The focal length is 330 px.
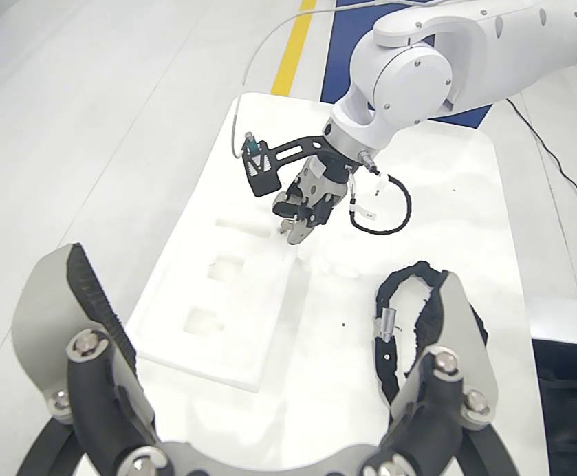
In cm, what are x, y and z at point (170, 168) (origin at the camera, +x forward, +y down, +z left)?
(143.7, -30.7, 51.7)

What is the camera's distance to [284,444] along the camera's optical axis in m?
0.403

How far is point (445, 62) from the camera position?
323 mm

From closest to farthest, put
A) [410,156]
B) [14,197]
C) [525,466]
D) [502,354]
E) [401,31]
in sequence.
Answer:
1. [401,31]
2. [525,466]
3. [502,354]
4. [410,156]
5. [14,197]

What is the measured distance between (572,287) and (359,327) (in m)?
1.281

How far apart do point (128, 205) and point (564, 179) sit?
2.006m

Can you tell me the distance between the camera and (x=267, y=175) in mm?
379

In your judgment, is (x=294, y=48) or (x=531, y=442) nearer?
(x=531, y=442)

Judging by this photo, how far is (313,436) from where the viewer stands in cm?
41.2

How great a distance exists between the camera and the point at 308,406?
431 mm

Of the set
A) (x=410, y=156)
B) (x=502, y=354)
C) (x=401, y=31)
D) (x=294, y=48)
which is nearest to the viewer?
(x=401, y=31)

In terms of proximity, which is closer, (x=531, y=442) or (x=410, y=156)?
(x=531, y=442)

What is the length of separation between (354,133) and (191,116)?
1456 mm

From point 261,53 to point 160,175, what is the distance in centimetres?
106.6

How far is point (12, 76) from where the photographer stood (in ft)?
5.718

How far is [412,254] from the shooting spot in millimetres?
584

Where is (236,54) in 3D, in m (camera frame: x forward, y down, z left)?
(1.945, -1.071, 0.301)

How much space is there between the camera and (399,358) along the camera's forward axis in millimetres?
477

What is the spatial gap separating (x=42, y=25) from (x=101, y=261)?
1.964 m

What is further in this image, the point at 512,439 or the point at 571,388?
the point at 571,388

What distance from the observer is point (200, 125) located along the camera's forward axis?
5.247 ft

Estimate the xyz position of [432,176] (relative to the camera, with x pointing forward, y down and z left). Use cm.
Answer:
(69.2, -12.5, -29.4)

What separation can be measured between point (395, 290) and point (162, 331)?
1.164 ft
